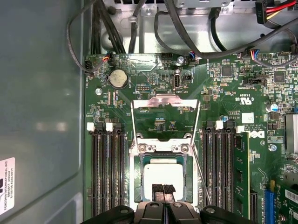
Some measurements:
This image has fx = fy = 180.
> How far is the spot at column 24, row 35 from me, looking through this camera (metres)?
0.118 metres
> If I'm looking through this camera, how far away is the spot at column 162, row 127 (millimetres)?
208 millimetres
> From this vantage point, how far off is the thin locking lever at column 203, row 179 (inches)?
7.9 inches
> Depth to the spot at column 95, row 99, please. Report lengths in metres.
0.213 metres
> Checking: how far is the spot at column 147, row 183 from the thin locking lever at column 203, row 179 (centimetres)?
6.1 centimetres
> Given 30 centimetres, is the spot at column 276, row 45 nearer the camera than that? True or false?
true
